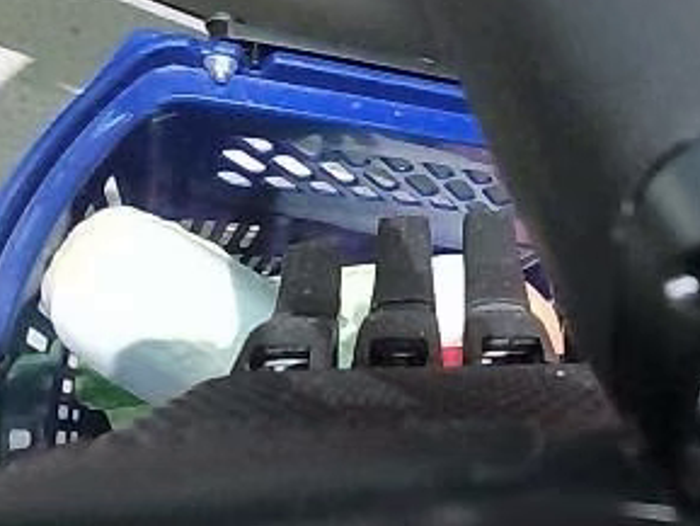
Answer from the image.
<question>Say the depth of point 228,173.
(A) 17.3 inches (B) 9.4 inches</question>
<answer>A</answer>
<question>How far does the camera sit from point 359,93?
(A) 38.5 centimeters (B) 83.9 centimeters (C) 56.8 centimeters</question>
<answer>A</answer>
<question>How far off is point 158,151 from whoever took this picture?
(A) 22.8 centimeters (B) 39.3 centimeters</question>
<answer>B</answer>
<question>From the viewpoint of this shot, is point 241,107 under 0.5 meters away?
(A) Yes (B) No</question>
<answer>A</answer>
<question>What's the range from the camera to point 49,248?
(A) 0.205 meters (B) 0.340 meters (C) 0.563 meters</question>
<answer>B</answer>
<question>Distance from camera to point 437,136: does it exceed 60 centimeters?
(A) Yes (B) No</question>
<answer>B</answer>
